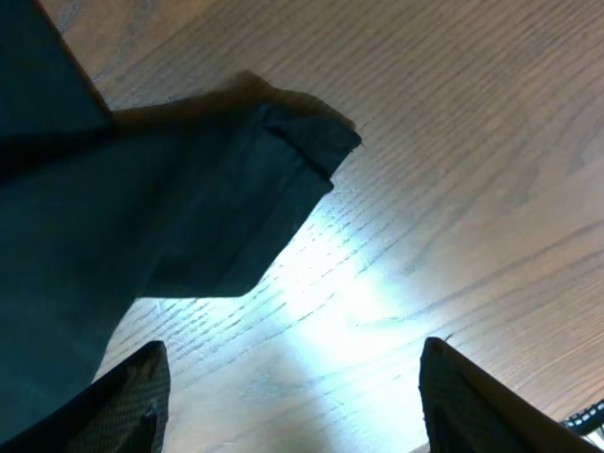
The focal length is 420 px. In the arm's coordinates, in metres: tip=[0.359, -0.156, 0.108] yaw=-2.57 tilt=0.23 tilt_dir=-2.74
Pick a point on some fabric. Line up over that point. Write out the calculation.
Fabric: pixel (60, 215)
Spot straight below the gripper: (236, 184)
Gap right in the image ≈ -0.081 m
Gap up in the image ≈ -0.010 m
Image right, in the arm's axes = (cos(yaw), sin(yaw)) = (cos(-2.57), sin(-2.57)) = (-0.841, -0.541)
Image up, in the arm's axes = (-sin(yaw), cos(yaw)) = (0.541, -0.841)
Move = gap right * image right + gap up * image up = -0.081 * (-0.841, -0.541) + (-0.010) * (0.541, -0.841) = (0.063, 0.052) m
New position = tip + move = (0.359, -0.156) + (0.063, 0.052) = (0.422, -0.104) m
Distance to move = sqrt(0.063^2 + 0.052^2) = 0.082 m
Lined up before moving (within 0.02 m)? 0.082 >= 0.02, so no
